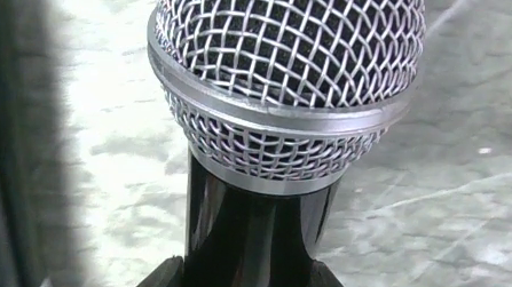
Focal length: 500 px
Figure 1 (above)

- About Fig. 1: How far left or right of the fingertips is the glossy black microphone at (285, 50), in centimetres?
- I'd say 1.0 cm right.
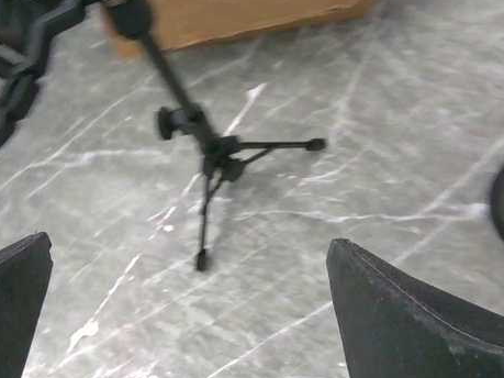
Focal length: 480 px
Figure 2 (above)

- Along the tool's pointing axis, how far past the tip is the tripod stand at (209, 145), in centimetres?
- That'd be 18.0 cm.
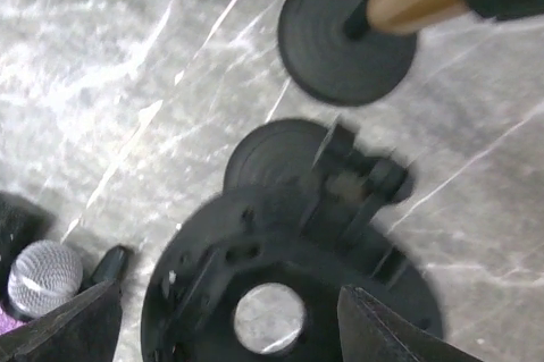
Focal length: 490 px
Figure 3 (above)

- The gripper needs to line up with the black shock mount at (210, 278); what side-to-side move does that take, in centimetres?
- Probably 0.7 cm left.
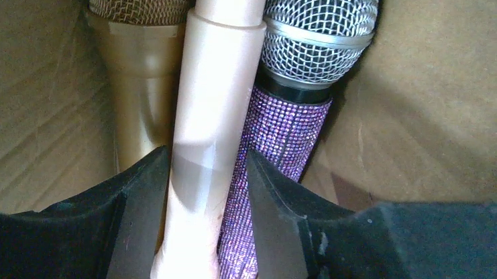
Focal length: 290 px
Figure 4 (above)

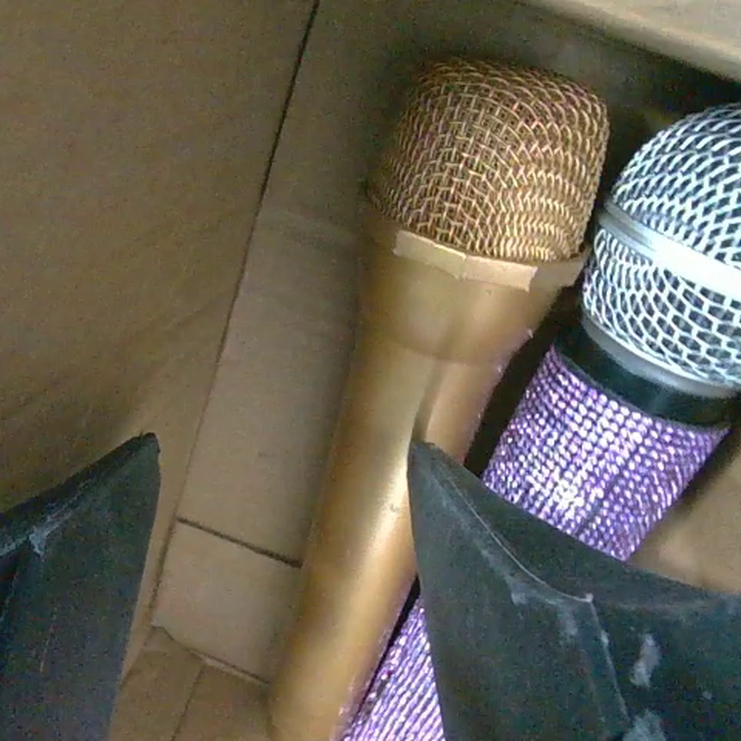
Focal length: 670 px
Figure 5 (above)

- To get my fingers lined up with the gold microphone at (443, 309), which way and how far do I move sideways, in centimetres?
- Probably 3.5 cm right.
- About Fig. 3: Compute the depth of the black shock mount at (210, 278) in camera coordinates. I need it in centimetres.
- The black shock mount at (210, 278) sits about 18.0 cm away.
